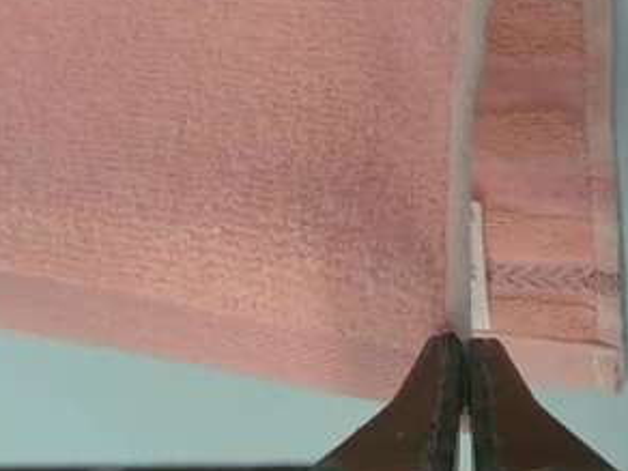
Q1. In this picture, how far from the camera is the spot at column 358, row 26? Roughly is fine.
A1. About 23 cm.

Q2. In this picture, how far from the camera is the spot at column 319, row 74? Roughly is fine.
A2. About 23 cm.

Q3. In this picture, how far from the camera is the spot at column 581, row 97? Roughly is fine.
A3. About 23 cm.

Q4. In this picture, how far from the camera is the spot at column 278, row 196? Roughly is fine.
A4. About 23 cm.

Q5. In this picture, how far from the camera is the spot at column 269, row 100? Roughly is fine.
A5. About 24 cm.

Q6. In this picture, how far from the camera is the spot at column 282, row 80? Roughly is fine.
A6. About 24 cm.

